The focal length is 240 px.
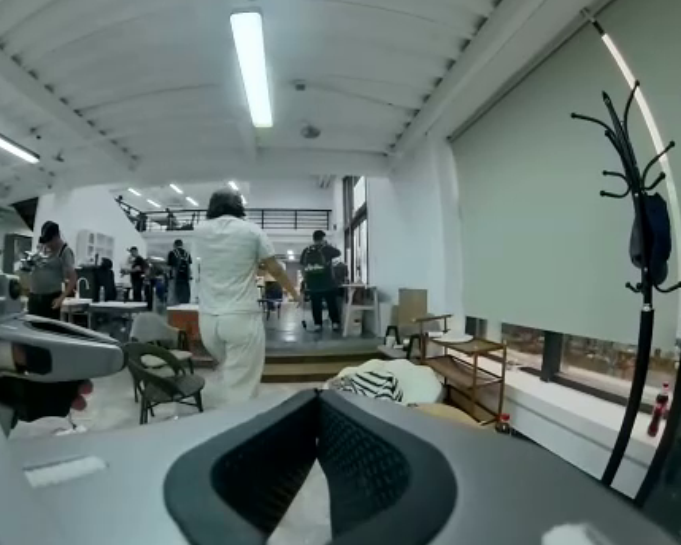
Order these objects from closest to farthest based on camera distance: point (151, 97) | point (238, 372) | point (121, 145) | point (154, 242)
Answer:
1. point (238, 372)
2. point (151, 97)
3. point (121, 145)
4. point (154, 242)

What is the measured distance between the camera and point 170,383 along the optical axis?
104.7 centimetres

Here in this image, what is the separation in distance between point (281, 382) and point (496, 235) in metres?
2.435

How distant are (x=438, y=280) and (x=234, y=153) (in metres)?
2.964

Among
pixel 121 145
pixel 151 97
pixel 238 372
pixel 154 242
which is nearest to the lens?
pixel 238 372

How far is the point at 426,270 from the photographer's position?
2.519m

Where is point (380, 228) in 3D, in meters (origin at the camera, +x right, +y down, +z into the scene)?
(0.646, -0.719, 3.838)

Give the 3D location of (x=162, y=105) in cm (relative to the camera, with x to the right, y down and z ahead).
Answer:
(-173.0, -167.3, 171.2)

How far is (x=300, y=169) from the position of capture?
302.8 cm

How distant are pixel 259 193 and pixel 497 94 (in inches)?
193.52

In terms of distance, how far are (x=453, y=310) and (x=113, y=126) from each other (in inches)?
162.00

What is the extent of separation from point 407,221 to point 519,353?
189.7cm

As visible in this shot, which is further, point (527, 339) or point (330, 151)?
point (330, 151)

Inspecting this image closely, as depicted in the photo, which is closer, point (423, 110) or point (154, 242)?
point (423, 110)

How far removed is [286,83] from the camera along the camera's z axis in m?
1.783

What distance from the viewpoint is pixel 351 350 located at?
294.2 cm

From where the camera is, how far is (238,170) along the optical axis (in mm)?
2896

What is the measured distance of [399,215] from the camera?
3155 millimetres

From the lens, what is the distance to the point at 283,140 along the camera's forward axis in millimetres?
2737

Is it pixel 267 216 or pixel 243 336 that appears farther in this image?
pixel 267 216

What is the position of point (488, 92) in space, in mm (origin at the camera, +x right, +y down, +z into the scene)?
(1240, -1453, 1544)

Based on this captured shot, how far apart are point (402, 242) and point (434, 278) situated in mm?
853

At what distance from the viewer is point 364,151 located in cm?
315.9
